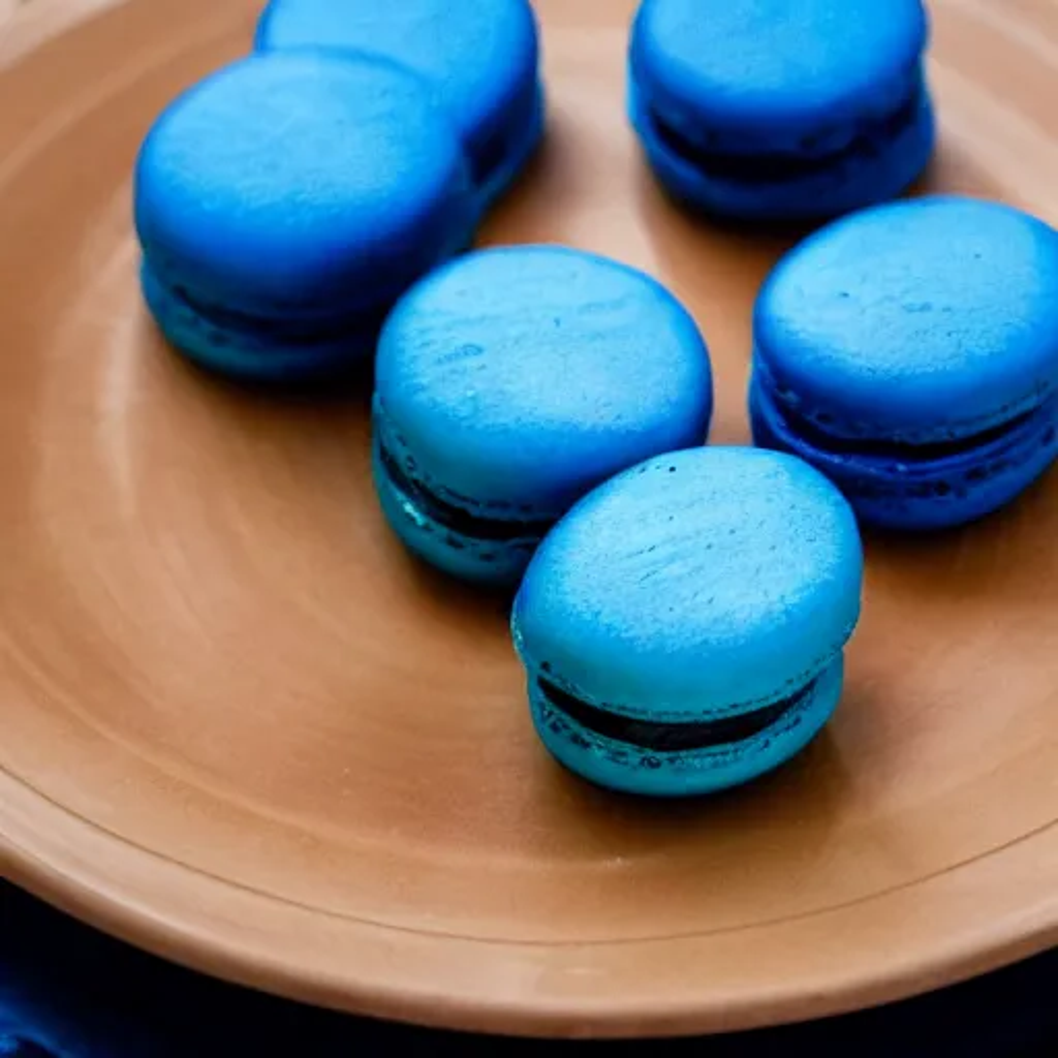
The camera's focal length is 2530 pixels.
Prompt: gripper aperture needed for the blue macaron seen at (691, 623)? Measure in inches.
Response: ~1.7 in

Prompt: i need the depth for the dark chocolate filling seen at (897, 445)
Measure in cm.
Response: ~35.4 cm

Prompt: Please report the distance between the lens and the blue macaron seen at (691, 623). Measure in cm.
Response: ~31.9 cm

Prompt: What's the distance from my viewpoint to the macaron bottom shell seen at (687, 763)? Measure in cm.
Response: ~32.6 cm

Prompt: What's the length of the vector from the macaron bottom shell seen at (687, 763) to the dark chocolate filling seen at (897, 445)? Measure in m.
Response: ~0.059 m

